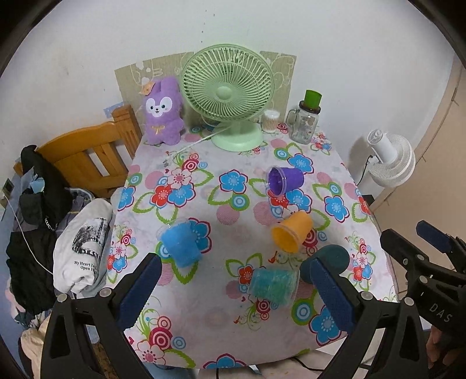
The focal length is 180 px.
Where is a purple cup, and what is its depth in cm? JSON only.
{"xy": [284, 180], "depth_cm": 39.0}
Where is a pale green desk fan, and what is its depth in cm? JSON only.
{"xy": [227, 87], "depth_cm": 32.4}
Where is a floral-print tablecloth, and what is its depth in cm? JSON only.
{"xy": [204, 332], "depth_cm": 27.2}
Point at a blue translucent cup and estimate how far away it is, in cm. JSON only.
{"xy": [181, 243], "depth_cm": 31.7}
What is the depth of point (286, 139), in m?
0.58
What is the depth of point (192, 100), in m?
0.39
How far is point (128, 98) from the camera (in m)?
0.47
